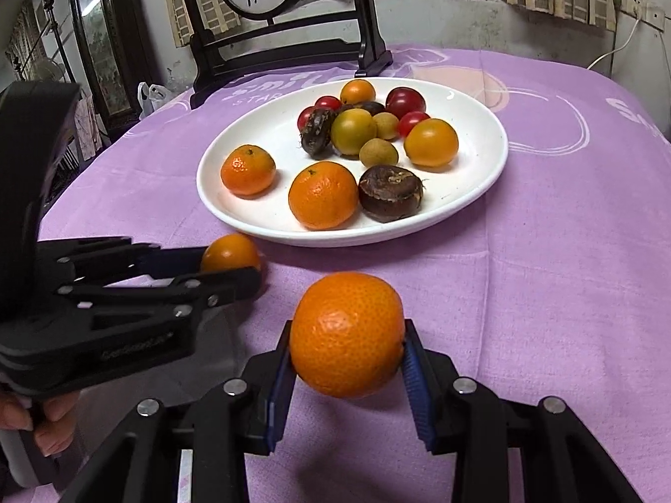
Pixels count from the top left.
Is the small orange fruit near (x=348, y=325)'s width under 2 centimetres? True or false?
false
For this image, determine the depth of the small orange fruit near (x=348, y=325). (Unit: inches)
The camera is 3.7 inches from the small orange fruit near (x=348, y=325).
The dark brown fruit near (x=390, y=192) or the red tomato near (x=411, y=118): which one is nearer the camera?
That would be the dark brown fruit.
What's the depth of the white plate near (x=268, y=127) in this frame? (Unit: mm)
Somewhere near 301 millimetres.
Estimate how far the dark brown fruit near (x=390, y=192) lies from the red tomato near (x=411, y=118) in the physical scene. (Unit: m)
Close to 0.095 metres.
